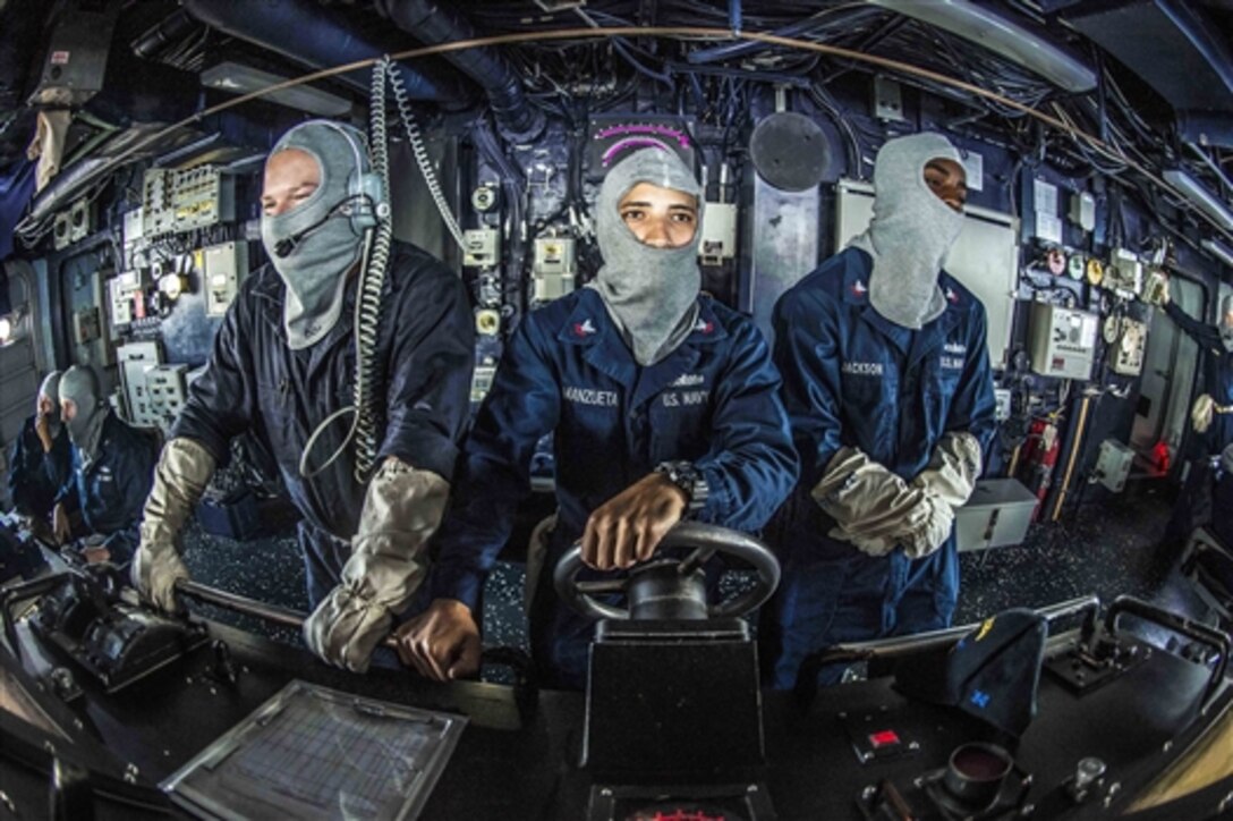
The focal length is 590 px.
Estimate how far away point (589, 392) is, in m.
1.208
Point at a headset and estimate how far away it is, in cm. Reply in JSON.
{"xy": [355, 199], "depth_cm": 109.7}
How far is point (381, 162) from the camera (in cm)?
110.6
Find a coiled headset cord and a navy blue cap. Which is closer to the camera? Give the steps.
Coiled headset cord: pixel (377, 277), depth ≈ 111.6 cm
Navy blue cap: pixel (984, 670), depth ≈ 94.9 cm
Comparison: 94.9 < 111.6
Answer: navy blue cap
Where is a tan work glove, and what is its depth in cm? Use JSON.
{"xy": [377, 566], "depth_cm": 105.0}
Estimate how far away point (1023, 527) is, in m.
1.316
